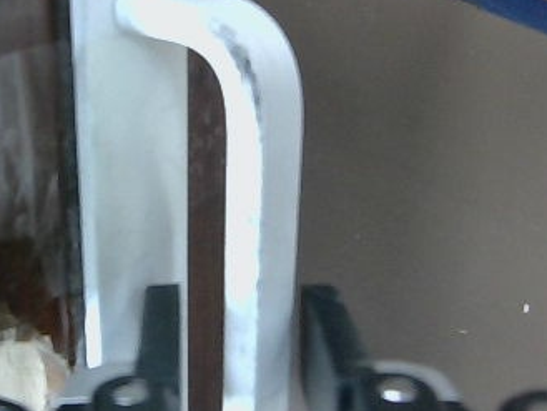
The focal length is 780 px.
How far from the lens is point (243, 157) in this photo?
0.413 ft

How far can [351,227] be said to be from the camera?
31.0 cm

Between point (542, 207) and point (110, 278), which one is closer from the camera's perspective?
point (110, 278)

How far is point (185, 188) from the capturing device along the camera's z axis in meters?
0.153

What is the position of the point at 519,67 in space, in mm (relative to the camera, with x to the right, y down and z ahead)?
(77, -44, 251)

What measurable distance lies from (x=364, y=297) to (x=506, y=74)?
107mm

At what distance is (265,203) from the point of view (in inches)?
5.10

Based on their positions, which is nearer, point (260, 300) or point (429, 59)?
point (260, 300)

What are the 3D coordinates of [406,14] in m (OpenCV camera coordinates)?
(0.045, -0.065, 0.267)

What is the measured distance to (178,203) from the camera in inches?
6.03

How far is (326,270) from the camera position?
1.066 feet

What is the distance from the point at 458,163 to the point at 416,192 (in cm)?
2.0

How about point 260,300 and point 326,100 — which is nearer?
point 260,300

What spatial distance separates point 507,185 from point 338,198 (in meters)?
0.067

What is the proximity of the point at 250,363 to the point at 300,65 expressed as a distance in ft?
0.583

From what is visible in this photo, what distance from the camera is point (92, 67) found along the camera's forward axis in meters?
0.127

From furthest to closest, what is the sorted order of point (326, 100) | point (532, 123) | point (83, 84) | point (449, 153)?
point (326, 100) > point (449, 153) > point (532, 123) > point (83, 84)

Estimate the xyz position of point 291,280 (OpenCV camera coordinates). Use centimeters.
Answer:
(0.3, 1.3, 14.1)

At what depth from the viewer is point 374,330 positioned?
1.050ft

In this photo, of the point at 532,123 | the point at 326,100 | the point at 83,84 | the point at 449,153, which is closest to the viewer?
the point at 83,84

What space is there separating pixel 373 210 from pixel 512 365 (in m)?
0.071

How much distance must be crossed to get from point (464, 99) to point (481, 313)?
78mm

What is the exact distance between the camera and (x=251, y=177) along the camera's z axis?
12.7cm
